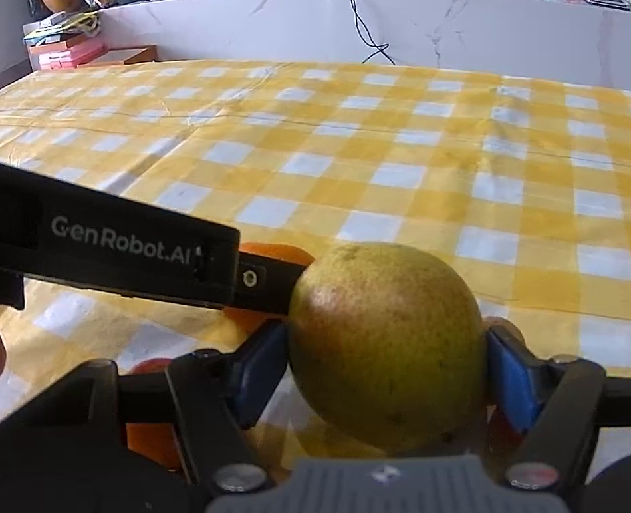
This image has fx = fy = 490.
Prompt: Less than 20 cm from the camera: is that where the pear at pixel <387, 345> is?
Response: Yes

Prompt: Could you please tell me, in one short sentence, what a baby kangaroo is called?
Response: A baby kangaroo is called a joey.

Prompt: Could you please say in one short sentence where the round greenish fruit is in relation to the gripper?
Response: The round greenish fruit is held between the gripper's two jaws.

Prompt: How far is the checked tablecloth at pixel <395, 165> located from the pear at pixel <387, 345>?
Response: Around 21.9 cm, point to point.

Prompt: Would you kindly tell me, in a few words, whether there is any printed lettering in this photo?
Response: Yes, there is.

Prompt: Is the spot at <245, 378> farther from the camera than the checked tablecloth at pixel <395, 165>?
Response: No

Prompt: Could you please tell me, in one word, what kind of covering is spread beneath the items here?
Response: Tablecloth

